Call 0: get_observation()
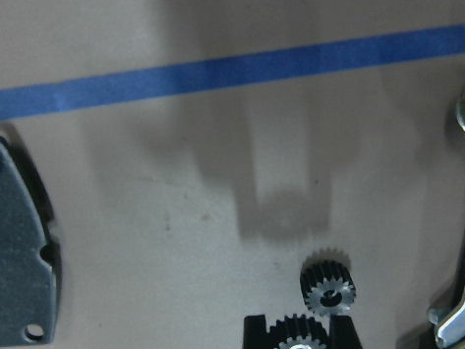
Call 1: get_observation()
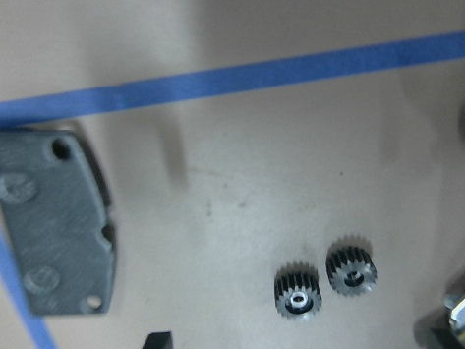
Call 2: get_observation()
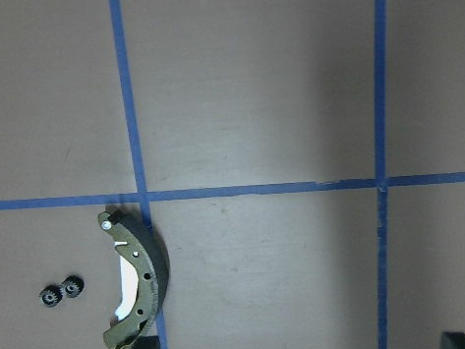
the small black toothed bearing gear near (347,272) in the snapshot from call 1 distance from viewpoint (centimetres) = 20
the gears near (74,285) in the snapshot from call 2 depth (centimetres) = 50
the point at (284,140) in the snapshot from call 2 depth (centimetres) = 43
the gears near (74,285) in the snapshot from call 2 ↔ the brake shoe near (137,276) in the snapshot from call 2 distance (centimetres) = 8
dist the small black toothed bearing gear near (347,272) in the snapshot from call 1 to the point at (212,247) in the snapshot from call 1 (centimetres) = 6
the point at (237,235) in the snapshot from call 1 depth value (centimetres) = 20
